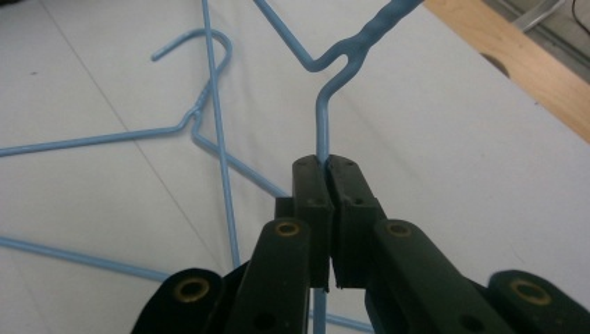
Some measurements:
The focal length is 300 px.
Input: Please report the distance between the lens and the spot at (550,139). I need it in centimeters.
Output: 25.7 centimeters
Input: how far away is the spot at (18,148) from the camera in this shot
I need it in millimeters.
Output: 202 millimeters
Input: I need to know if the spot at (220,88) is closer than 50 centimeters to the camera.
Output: Yes
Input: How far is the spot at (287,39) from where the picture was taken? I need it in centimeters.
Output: 26.1 centimeters
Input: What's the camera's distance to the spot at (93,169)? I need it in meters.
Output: 0.205 meters
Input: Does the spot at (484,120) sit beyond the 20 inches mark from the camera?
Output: No
